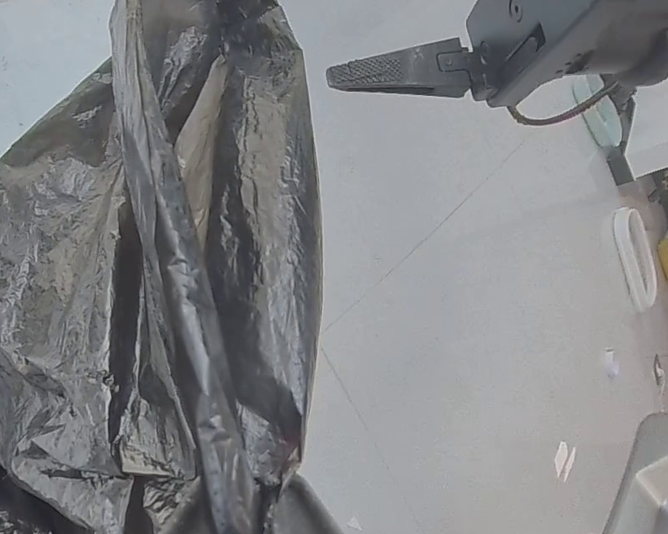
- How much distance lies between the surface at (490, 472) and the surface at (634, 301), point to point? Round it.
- 145 centimeters or so.
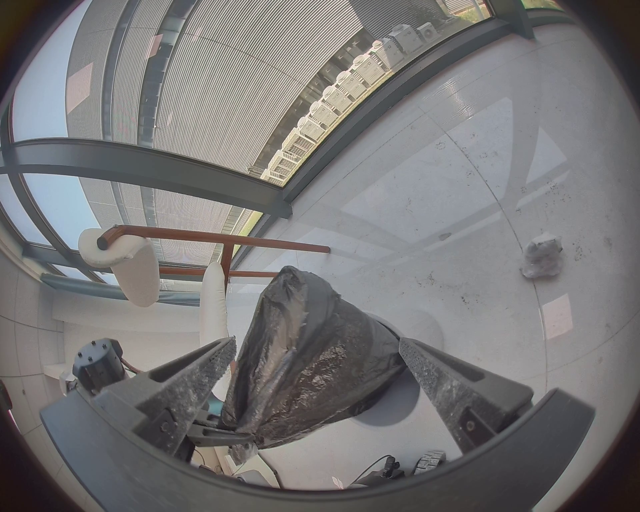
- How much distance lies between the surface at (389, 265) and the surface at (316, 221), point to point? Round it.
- 40 centimeters or so.
